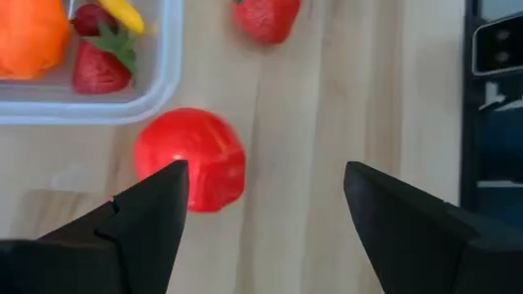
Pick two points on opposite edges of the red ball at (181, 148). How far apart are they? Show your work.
Actual span ≈ 5.8 cm
Endpoints: (147, 128), (243, 187)
Apparent span = √((243 - 147)² + (187 - 128)²) = 113 px
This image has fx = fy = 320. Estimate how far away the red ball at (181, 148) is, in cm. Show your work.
Depth = focal length · actual span / apparent span = 320 · 5.8 / 113 = 16.4 cm
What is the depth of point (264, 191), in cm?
21.9
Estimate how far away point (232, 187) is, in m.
0.163
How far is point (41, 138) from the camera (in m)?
0.181
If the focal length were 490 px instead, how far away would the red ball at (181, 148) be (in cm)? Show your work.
Depth = focal length · actual span / apparent span = 490 · 5.8 / 113 = 25.2 cm
